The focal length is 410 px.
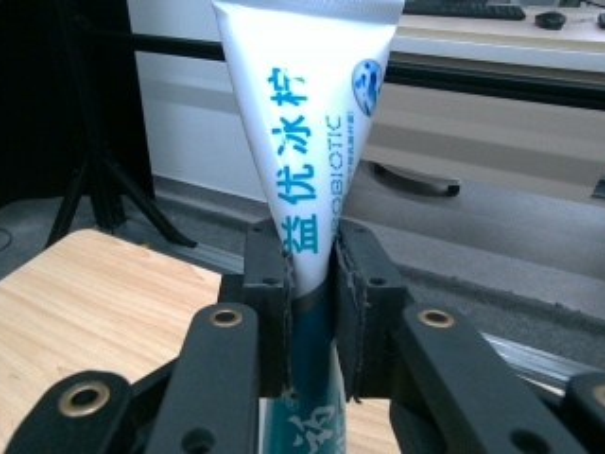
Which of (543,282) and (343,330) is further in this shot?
(543,282)

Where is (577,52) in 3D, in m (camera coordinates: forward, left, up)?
(1.017, -0.646, 0.413)

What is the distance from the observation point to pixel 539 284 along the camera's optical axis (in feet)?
4.583

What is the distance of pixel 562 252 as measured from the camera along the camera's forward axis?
1.539 m

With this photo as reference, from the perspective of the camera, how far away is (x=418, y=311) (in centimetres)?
7.4

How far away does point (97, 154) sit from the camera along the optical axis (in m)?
1.324

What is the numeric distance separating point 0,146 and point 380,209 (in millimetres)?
1405

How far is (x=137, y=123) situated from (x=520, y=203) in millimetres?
1559

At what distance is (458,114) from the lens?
1.205 metres

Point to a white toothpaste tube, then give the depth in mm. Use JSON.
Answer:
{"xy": [305, 122], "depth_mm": 85}

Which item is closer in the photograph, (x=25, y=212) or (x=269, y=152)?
(x=269, y=152)

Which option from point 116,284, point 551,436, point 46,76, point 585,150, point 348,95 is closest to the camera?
point 551,436

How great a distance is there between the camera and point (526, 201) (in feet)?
5.966

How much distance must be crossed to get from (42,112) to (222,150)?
0.634m

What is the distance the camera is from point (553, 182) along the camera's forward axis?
1.214 metres

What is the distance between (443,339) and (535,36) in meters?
1.269

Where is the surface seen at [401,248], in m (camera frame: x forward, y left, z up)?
(1.517, -0.355, -0.079)

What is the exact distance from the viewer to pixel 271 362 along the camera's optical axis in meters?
0.079
